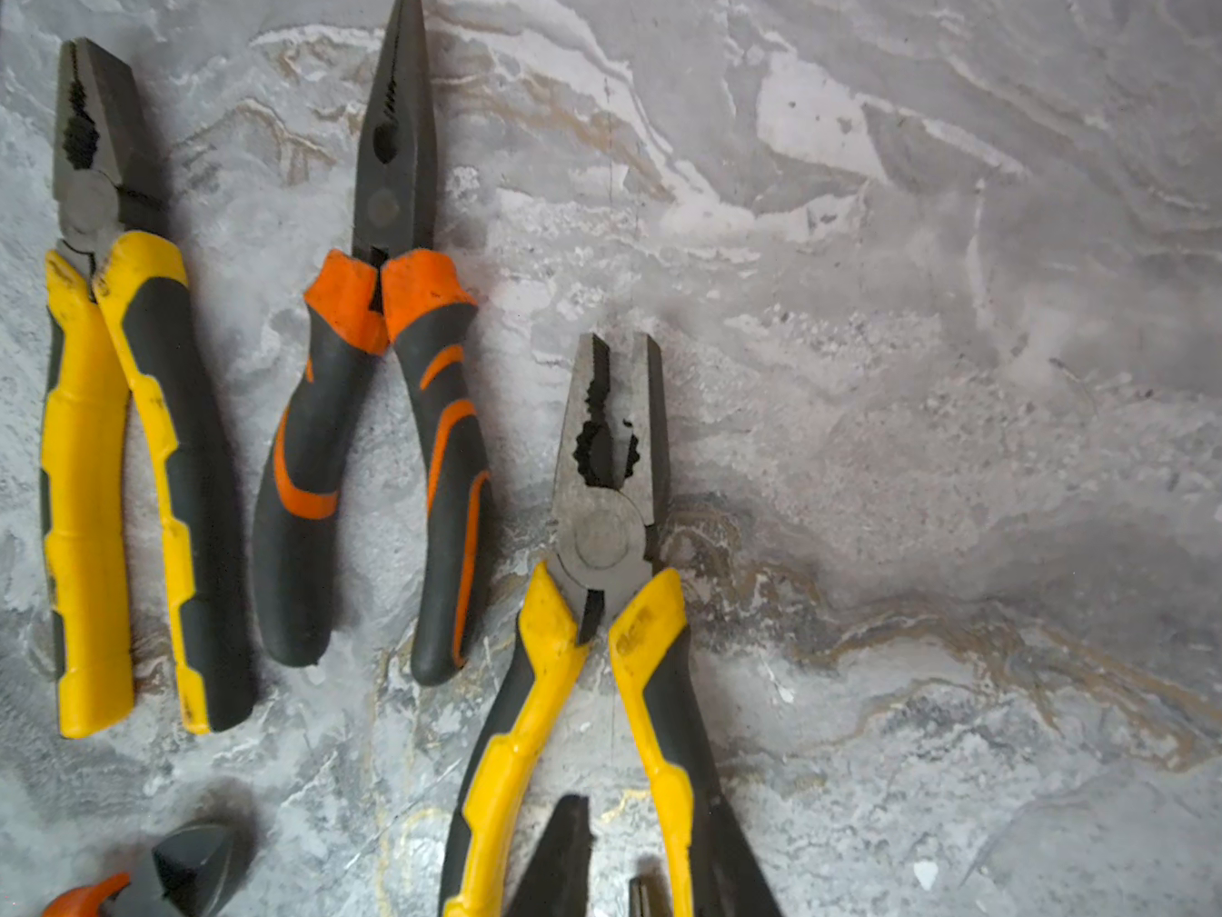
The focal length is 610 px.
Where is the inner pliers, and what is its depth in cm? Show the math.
Pixel: (127, 354)
Opposite edges: (46, 394), (209, 380)
Apparent span = √((209 - 46)² + (394 - 380)²) = 164 px
Real span ≈ 4.5 cm
Depth = focal length × real span / apparent span = 610 × 4.5 / 164 = 16.7 cm
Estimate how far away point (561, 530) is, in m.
0.14
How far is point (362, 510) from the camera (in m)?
0.17
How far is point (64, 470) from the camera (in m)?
0.17
